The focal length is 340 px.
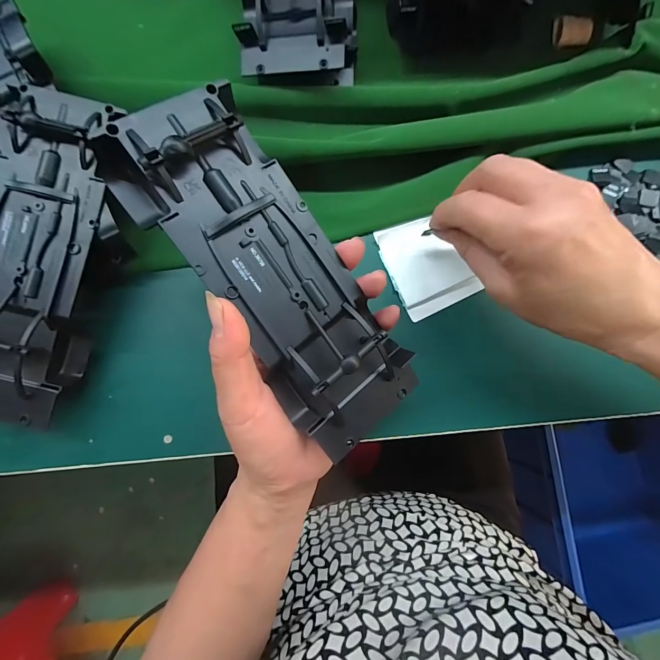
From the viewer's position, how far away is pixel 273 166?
0.180m

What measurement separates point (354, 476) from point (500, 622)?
28.0cm

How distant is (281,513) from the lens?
0.673 ft

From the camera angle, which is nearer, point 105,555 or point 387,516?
point 387,516

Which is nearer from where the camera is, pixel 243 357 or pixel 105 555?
pixel 243 357

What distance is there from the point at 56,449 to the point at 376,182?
0.293 meters

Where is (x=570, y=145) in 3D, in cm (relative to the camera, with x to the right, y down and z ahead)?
(18.1, -13.9, 25.9)

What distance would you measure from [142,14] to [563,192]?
0.325 metres

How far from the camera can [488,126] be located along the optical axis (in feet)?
0.809

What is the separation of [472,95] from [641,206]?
160mm

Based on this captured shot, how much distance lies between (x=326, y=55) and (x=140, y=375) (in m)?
0.253

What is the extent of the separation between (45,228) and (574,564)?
0.946m

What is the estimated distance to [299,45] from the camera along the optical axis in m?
0.239

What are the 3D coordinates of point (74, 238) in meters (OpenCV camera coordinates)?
(-0.151, -0.054, 0.203)

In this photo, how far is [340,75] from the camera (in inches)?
10.34

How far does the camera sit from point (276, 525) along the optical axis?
209mm

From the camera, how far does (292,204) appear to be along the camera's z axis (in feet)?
0.599

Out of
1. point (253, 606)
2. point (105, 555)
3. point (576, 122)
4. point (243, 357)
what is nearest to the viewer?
point (243, 357)

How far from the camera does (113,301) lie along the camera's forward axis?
222mm

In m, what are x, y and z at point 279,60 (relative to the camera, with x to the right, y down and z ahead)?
(-0.035, -0.186, 0.238)

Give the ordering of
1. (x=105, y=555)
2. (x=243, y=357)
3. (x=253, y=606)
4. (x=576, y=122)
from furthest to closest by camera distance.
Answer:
(x=105, y=555), (x=576, y=122), (x=253, y=606), (x=243, y=357)

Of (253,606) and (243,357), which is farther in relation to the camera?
(253,606)

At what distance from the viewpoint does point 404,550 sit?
293mm
